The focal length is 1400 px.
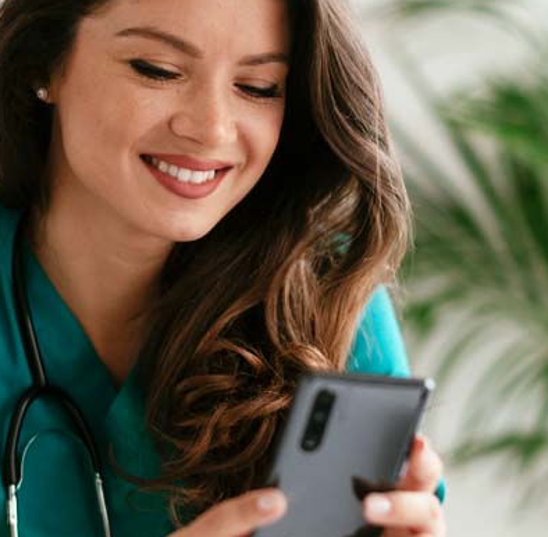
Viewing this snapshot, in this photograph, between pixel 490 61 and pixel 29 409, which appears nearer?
pixel 29 409

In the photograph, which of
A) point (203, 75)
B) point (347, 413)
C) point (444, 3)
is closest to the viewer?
point (347, 413)

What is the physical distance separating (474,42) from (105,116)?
1530 mm

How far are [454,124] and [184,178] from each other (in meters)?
1.36

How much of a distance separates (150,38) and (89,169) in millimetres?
138

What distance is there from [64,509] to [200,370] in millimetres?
180

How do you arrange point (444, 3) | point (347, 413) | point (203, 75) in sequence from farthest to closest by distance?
1. point (444, 3)
2. point (203, 75)
3. point (347, 413)

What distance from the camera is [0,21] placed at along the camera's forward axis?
4.44 feet

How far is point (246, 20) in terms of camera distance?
3.99 ft

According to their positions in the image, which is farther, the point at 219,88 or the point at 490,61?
the point at 490,61

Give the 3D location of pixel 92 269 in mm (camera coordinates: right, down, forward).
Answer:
(-179, 1, 1377)

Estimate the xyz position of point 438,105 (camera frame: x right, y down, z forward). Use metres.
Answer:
(0.30, -0.30, 2.56)

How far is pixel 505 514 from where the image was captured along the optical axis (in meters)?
2.69

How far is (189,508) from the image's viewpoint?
1261 mm

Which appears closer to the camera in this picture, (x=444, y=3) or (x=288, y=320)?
(x=288, y=320)

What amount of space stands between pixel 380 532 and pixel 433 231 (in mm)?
1612

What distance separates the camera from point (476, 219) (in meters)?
2.59

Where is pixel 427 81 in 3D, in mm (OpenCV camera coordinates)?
(285, -348, 2636)

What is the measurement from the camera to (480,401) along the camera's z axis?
265 cm

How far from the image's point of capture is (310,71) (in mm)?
1271

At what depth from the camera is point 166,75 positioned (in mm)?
1216

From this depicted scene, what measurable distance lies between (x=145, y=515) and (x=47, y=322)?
21 centimetres

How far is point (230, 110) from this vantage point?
1228 mm
